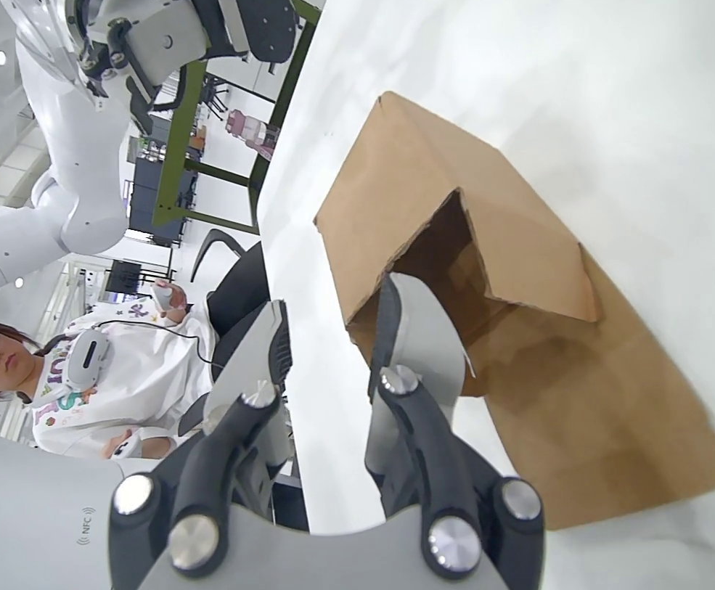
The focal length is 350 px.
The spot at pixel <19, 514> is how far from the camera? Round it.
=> 31cm
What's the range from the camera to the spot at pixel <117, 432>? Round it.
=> 78cm
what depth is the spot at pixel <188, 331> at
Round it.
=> 89cm
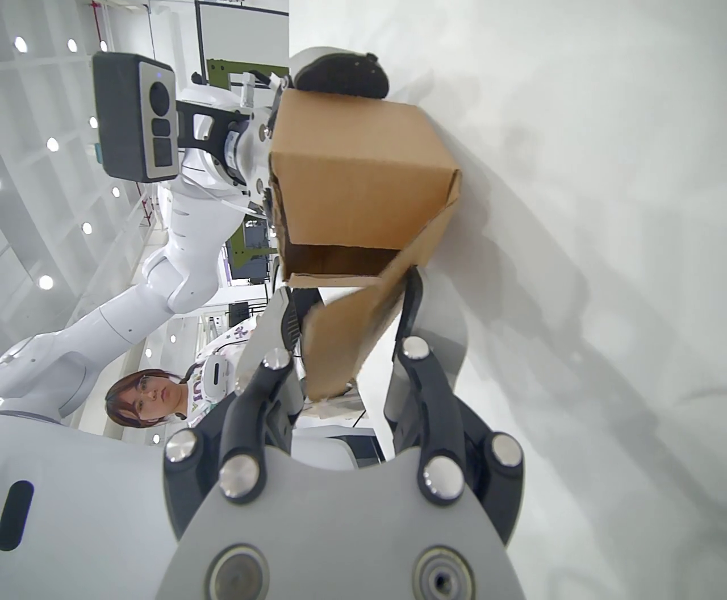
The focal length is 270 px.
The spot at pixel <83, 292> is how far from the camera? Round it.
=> 429cm
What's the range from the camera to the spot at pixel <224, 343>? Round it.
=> 99cm
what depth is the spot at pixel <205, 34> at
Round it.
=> 110cm
